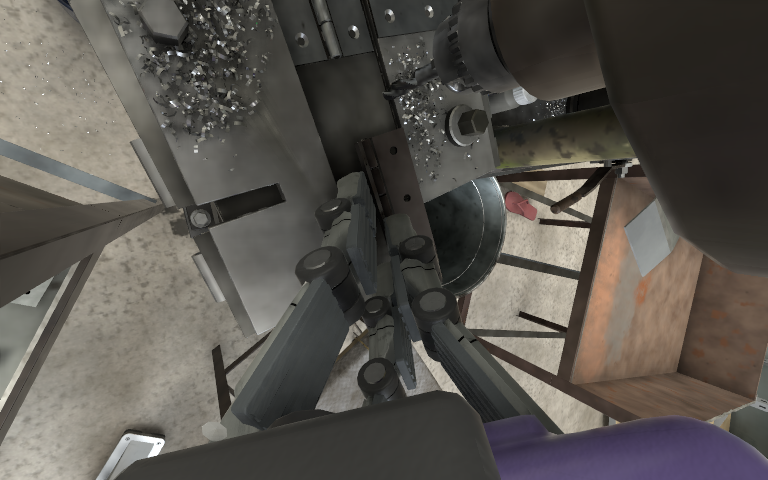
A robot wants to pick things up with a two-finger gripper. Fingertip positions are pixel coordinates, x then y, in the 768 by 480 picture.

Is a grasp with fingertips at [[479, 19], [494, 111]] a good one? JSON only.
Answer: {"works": false, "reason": "misses"}

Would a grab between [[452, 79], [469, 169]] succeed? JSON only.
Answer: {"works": true}

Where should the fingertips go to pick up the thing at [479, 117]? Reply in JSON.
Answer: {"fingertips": [[454, 86], [466, 164]]}

